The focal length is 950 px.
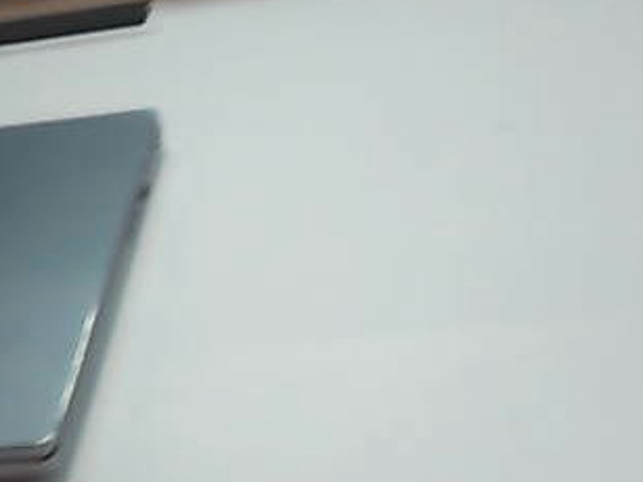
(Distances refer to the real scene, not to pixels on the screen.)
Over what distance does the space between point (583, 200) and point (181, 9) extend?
0.351 meters

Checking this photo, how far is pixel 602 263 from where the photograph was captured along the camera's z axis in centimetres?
37.1

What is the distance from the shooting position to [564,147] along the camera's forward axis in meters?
0.439

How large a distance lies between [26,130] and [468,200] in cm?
22.6

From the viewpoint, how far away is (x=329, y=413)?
324 mm

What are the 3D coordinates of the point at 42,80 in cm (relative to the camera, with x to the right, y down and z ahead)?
(-17.6, -10.1, 58.4)

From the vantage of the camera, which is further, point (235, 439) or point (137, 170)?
point (137, 170)

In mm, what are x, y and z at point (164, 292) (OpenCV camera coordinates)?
(-64, 21, 388)

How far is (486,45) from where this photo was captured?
53.8cm

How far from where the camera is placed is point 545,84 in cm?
48.9

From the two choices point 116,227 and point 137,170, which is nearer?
point 116,227

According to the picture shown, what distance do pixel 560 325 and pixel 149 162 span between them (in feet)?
0.665

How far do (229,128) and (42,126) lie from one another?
0.098 meters

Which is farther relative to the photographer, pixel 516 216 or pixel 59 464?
pixel 516 216

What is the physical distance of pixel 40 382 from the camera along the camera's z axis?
32.1cm

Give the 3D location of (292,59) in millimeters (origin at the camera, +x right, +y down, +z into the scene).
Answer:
(-17, -107, 558)

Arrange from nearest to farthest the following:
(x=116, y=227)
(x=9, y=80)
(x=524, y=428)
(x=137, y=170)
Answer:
(x=524, y=428) < (x=116, y=227) < (x=137, y=170) < (x=9, y=80)

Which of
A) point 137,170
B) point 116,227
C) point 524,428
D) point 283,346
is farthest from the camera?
point 137,170

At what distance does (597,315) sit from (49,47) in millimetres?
429

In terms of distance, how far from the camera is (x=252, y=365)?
13.63 inches

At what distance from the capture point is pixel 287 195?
43.5 centimetres

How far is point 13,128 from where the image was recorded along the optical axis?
48.2cm

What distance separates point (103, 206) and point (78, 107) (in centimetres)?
15.8
